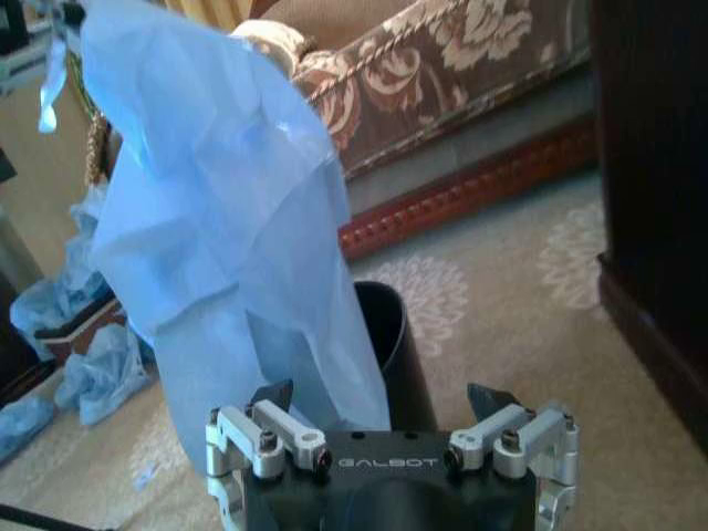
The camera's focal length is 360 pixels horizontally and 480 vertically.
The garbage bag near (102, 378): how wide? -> 189 mm.
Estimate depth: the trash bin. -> 450 mm.
